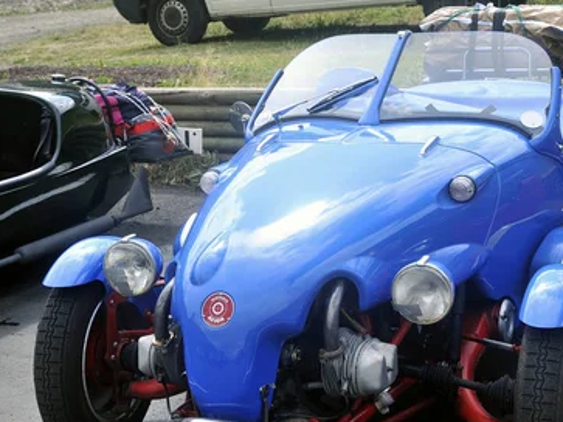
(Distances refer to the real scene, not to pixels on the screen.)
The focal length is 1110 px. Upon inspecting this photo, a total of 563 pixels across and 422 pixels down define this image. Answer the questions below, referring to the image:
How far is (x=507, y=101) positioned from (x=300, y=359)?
6.17ft

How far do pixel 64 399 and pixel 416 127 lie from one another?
186 cm

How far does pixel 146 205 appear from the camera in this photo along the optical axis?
7966mm

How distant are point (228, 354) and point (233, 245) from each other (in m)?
0.45

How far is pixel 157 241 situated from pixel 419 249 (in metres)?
4.07

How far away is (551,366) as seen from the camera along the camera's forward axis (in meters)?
3.86

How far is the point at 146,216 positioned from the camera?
8.67m

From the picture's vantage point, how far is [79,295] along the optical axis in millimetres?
4575

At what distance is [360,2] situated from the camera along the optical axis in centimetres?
1326

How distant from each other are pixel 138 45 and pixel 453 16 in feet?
26.1

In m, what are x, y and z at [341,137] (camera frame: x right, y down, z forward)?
(0.26, -0.31, 4.76)

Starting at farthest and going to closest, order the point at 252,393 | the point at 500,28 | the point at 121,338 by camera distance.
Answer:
1. the point at 500,28
2. the point at 121,338
3. the point at 252,393

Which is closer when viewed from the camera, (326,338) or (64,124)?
(326,338)

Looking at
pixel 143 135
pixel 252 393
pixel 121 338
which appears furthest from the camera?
pixel 143 135

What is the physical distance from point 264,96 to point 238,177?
99 cm

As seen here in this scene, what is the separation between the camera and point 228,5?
1378 centimetres

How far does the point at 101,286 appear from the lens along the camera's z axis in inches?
183

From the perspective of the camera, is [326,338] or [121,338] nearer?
[326,338]

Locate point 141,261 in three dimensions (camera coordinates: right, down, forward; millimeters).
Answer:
(-548, 199, 4412)

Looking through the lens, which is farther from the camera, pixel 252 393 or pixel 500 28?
pixel 500 28

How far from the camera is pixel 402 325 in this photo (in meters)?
4.22

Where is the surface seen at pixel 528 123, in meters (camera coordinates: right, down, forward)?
(1.08, -0.39, 4.87)

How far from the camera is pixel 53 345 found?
4.47m
